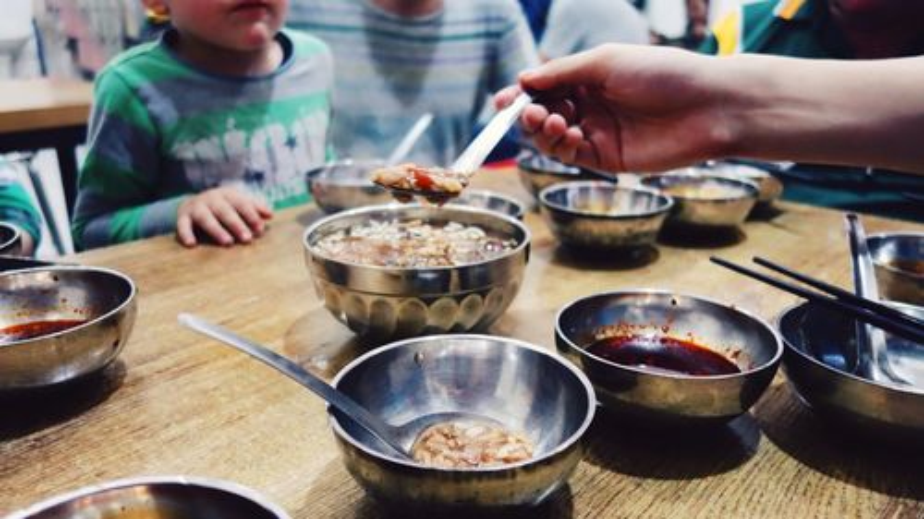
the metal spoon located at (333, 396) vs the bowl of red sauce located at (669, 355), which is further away bowl of red sauce
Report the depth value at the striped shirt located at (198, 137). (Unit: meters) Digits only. 0.915
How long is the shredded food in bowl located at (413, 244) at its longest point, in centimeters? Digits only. 12.6
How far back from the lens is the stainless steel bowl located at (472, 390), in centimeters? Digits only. 49.6
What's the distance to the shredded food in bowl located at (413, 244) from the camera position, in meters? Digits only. 0.601
